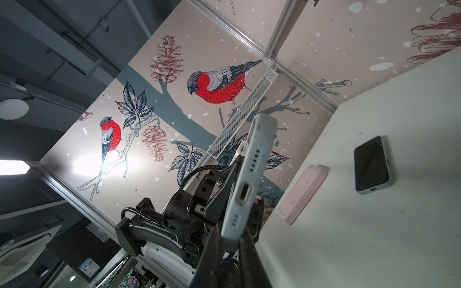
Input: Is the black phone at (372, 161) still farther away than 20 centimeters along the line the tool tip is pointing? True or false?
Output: True
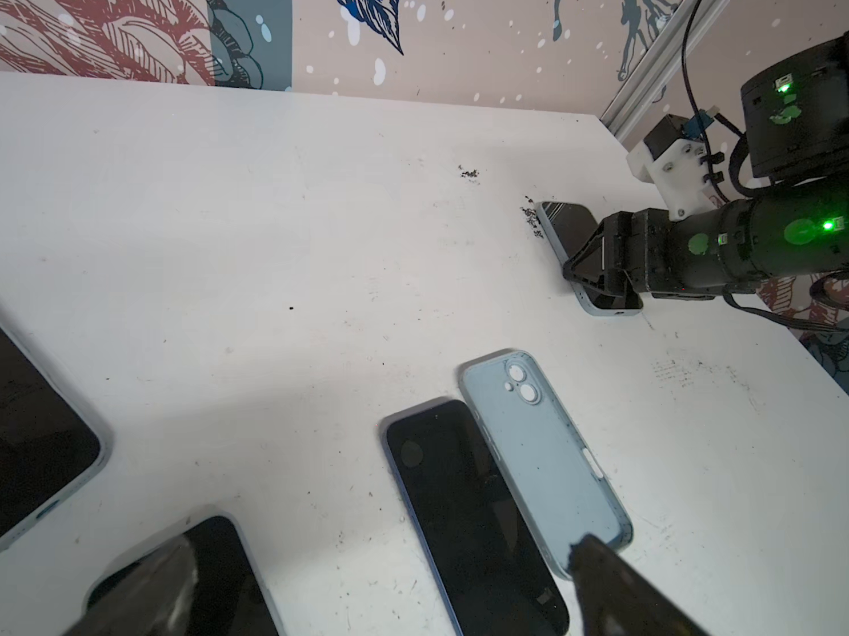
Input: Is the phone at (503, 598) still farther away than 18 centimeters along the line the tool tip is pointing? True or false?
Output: False
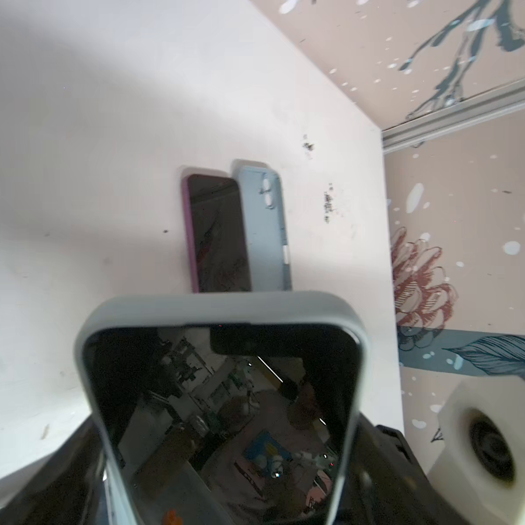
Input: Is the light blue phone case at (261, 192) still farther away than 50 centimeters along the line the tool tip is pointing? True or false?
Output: False
